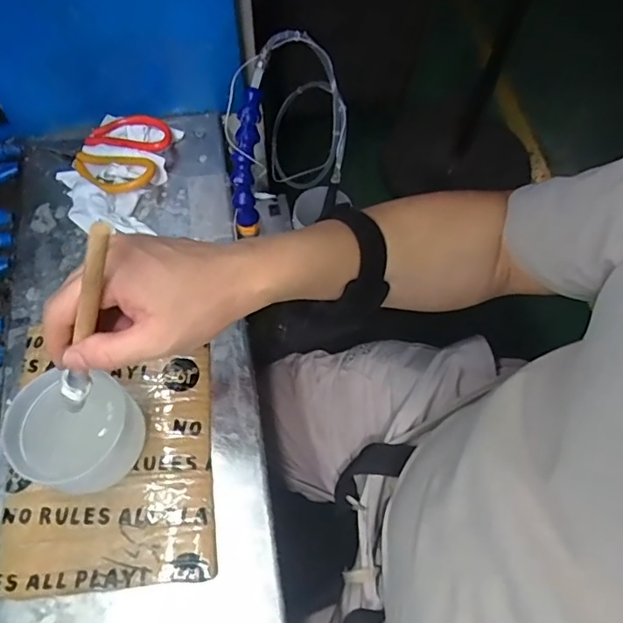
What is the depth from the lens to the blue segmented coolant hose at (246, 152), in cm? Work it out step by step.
Opposite edges: (248, 88), (246, 236)
Real size parallel to the image plane ≈ 15.1 cm
Size in the image = √((248 − 246)² + (236 − 88)²) = 148 px
Focal length ≈ 520 px
Distance = focal length × real size ÷ size in the image = 520 × 15.1 ÷ 148 = 53.1 cm
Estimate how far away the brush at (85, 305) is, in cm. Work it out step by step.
Opposite edges: (97, 222), (71, 411)
Real size parallel to the image plane ≈ 11.5 cm
Size in the image = √((97 − 71)² + (411 − 222)²) = 191 px
Distance = focal length × real size ÷ size in the image = 520 × 11.5 ÷ 191 = 31.3 cm
